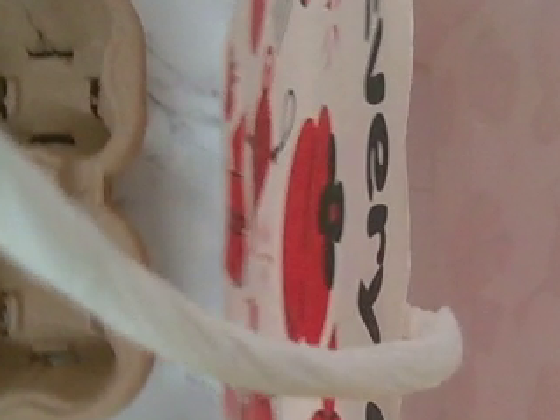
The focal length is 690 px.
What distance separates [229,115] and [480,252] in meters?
0.144

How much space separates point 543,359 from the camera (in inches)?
12.36

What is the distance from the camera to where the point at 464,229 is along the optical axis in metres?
0.361

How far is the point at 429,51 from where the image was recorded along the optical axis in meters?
0.373

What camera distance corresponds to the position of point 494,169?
0.347 m

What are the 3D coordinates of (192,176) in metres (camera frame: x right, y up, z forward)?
(-0.046, 0.017, 0.388)

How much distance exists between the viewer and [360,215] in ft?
0.376

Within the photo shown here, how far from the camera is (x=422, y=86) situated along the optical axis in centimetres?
37.9

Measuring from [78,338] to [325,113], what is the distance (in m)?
0.257

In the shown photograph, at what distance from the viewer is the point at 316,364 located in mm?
89

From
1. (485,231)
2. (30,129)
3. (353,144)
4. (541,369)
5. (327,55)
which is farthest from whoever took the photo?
(30,129)

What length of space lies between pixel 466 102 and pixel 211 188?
5.65 inches

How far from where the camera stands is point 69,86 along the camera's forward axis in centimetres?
37.7

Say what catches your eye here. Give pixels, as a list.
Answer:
- white rope handle (86, 267)

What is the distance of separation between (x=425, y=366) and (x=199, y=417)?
29.6cm

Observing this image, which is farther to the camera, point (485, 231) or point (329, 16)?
point (485, 231)

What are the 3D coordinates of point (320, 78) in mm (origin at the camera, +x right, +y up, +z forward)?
(9, 27, 149)

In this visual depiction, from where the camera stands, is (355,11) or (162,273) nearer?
(355,11)
